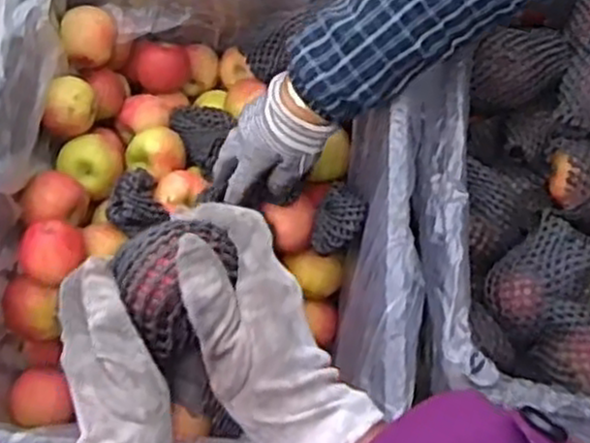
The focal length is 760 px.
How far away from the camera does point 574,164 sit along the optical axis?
67.9 centimetres

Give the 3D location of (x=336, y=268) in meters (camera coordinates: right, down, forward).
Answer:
(0.039, 0.045, 0.765)

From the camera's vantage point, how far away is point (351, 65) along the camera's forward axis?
0.593 meters

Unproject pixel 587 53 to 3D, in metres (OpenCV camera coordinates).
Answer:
(0.267, -0.155, 0.718)

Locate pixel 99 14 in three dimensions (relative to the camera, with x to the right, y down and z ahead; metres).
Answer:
(-0.196, -0.207, 0.736)

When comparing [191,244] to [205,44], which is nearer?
[191,244]

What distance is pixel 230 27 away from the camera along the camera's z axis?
84.7cm

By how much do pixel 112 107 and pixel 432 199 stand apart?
0.354m

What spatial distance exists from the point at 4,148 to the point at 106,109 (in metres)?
0.186

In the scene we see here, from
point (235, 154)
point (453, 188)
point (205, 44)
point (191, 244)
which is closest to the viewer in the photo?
point (191, 244)

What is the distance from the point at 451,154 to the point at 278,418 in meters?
0.312

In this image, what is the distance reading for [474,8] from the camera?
573 mm

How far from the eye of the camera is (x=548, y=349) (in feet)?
2.100

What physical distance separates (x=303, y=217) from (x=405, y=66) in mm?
192

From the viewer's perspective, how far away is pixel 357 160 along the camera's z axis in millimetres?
724

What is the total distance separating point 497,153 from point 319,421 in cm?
42.4

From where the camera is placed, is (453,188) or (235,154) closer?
(453,188)

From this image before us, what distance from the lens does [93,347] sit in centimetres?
38.6

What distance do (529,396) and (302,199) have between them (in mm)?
270

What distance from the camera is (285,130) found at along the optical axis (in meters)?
0.637

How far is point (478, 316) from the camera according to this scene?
0.677 metres

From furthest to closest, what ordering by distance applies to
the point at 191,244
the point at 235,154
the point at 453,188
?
the point at 235,154 → the point at 453,188 → the point at 191,244
